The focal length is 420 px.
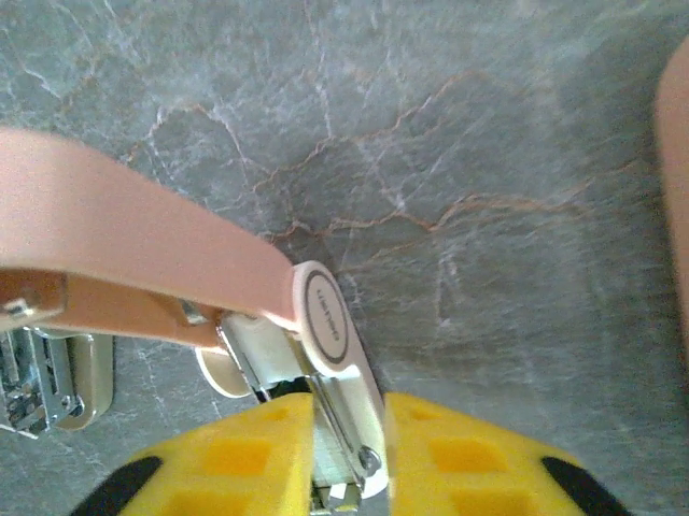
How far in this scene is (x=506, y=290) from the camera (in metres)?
0.096

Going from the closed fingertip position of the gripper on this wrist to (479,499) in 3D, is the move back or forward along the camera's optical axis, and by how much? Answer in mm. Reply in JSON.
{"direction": "back", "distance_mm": 35}

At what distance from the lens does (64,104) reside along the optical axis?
111 mm

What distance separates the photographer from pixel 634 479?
3.95 inches

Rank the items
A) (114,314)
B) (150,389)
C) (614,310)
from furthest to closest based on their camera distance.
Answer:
1. (150,389)
2. (614,310)
3. (114,314)

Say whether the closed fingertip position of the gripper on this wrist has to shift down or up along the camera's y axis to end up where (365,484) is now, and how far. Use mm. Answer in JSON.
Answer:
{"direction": "down", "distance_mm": 23}

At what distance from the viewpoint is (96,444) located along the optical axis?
14.2 centimetres

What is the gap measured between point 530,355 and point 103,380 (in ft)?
0.401

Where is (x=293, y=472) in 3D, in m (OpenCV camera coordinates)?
(-0.009, 0.033, 0.064)

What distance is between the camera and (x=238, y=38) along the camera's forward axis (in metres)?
0.096

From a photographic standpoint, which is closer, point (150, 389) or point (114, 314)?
point (114, 314)

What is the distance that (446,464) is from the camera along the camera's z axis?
2.80 inches

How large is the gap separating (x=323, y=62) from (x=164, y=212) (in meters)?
0.055

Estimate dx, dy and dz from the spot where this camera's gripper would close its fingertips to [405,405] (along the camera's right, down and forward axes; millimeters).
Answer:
(11, -5, -11)

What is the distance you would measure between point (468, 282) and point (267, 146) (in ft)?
0.188

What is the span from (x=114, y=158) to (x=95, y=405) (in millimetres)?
76

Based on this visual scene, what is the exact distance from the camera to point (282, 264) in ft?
0.282

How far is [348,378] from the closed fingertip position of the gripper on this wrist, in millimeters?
10

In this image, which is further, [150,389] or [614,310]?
[150,389]

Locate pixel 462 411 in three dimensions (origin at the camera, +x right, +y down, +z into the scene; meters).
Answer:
(0.029, 0.040, 0.106)

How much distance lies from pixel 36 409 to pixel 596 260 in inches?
5.99

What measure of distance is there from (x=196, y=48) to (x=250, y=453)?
89 millimetres

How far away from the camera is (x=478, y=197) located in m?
0.092

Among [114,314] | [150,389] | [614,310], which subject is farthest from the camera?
[150,389]

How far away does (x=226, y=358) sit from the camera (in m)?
0.096

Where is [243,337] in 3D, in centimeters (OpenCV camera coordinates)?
(-2.2, 1.8, 9.0)
